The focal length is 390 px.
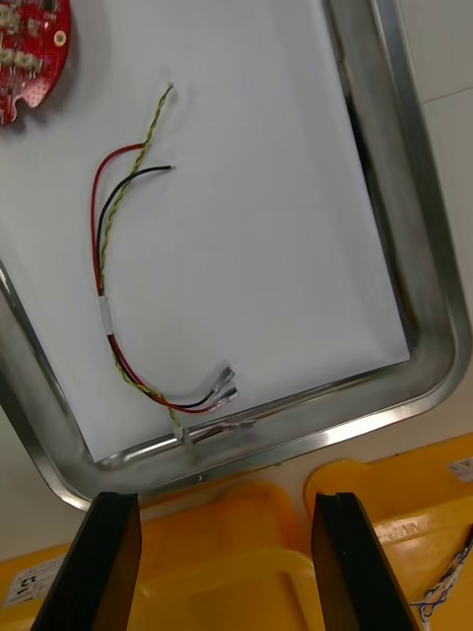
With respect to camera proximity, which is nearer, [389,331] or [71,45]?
[71,45]

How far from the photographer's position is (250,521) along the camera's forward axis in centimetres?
23.2

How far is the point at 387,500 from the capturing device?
0.716 ft

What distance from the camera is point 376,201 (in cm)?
22.0

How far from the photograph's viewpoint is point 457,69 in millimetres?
210

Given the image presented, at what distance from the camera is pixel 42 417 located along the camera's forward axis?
226 mm

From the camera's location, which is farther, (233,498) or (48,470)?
(233,498)

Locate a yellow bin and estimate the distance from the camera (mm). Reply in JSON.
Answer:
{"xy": [227, 562], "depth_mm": 201}

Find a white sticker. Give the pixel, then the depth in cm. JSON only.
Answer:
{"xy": [30, 584], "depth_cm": 24.7}

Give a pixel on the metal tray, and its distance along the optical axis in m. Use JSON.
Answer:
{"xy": [434, 297], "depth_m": 0.214}

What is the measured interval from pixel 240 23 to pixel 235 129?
2.02 inches

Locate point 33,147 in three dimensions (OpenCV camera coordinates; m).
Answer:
(-0.106, -0.091, 0.209)

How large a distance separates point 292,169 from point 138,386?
158 mm

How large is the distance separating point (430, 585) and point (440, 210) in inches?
10.91

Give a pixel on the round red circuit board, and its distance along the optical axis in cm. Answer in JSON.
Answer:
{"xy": [30, 49], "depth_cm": 18.7}

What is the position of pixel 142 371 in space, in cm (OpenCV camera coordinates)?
(-5.3, 3.5, 24.1)

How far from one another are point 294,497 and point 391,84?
255 mm

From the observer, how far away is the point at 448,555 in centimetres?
28.4

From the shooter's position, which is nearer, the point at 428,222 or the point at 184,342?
the point at 428,222

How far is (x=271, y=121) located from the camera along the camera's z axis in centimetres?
21.0

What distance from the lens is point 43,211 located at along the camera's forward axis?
21.7cm
